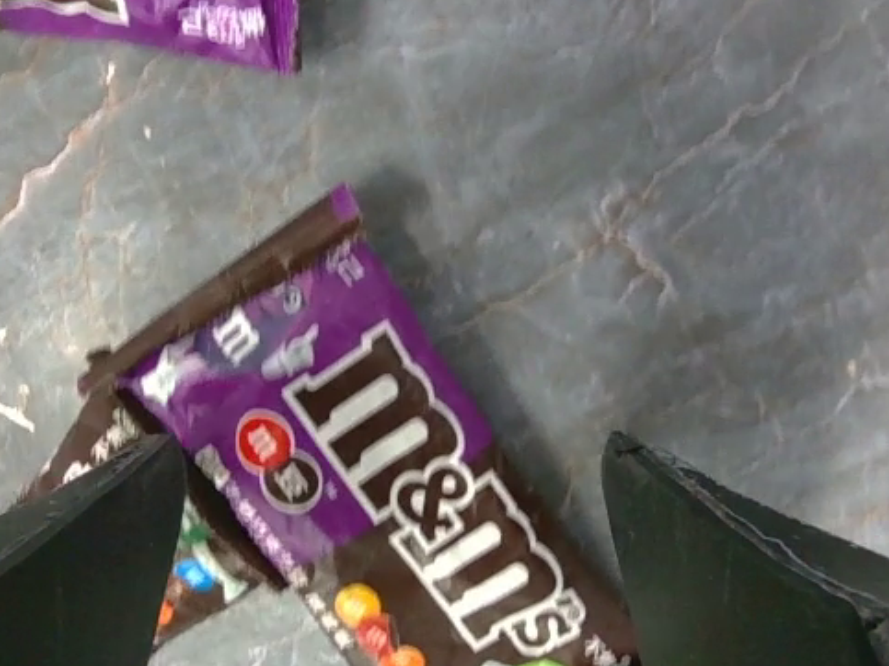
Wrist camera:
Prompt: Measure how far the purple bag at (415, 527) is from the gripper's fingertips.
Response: From the end effector fingertips to the purple bag at (415, 527) it is 1.5 centimetres.

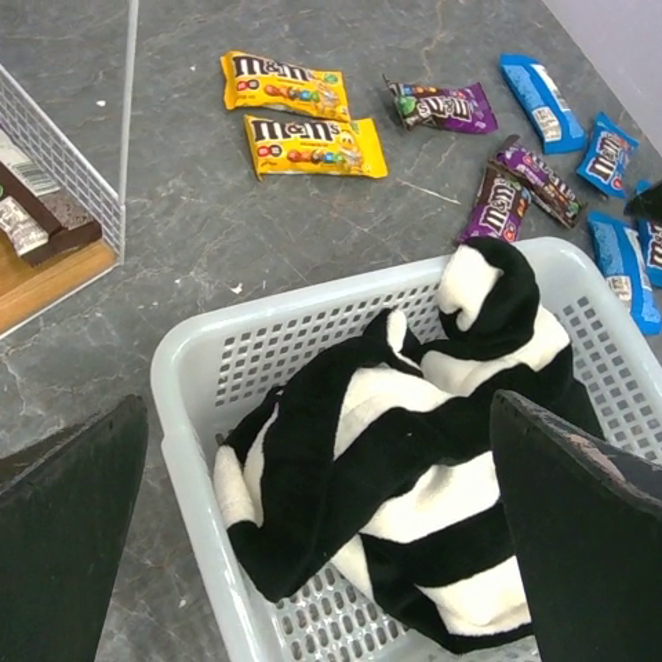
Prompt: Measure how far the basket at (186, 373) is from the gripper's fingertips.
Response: From the end effector fingertips to the basket at (186, 373) it is 19.8 centimetres.

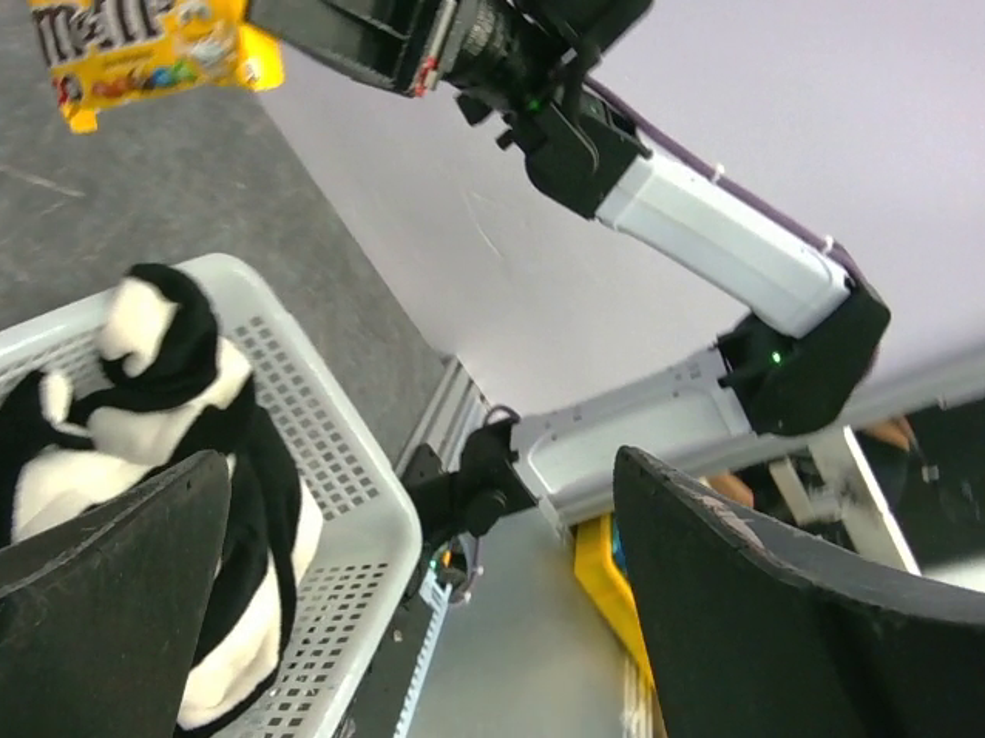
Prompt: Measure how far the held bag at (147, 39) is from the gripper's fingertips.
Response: From the end effector fingertips to the held bag at (147, 39) it is 25.8 centimetres.

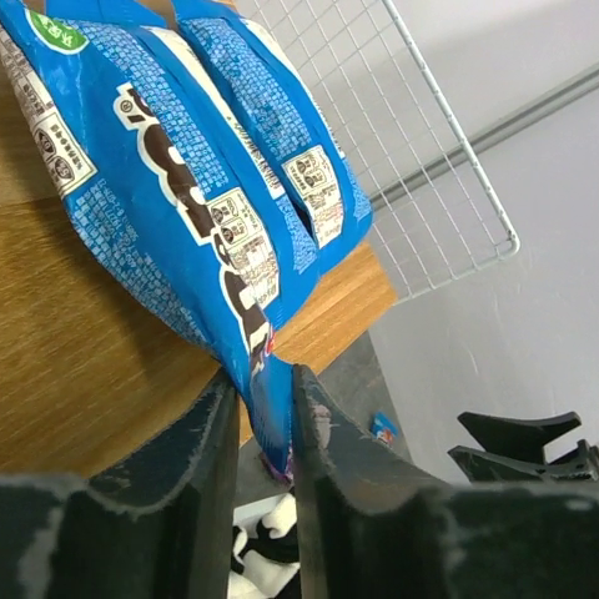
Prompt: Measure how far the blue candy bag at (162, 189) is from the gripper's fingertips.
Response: From the end effector fingertips to the blue candy bag at (162, 189) it is 5.5 centimetres.

